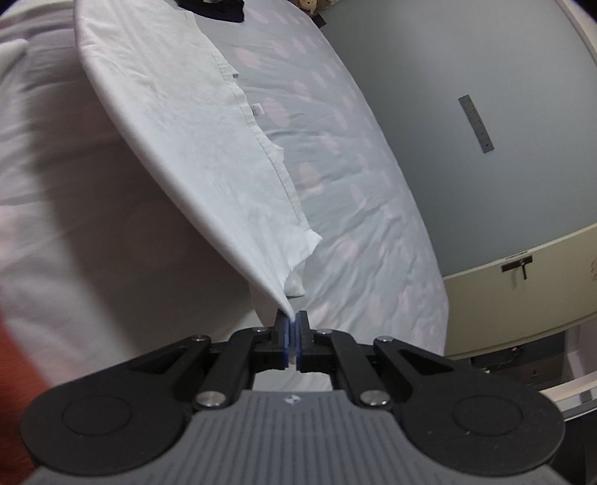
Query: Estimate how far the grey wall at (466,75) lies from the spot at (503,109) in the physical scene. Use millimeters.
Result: 348 mm
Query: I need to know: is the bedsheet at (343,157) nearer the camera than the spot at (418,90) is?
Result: Yes
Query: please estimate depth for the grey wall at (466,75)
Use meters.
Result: 1.343 m
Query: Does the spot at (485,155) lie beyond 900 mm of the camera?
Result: Yes
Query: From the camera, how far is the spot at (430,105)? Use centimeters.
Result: 155.9 cm
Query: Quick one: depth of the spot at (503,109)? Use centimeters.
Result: 128.8 cm
